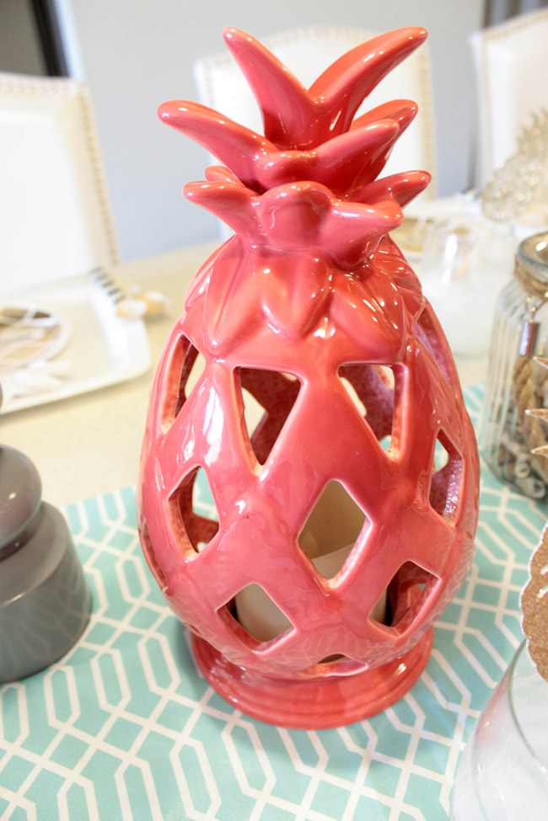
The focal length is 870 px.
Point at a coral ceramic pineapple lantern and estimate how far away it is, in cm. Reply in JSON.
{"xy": [325, 412], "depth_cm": 39.2}
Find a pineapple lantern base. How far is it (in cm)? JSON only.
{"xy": [312, 690], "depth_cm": 47.7}
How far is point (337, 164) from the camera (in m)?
0.387
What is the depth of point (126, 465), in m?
0.680
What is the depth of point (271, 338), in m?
0.395
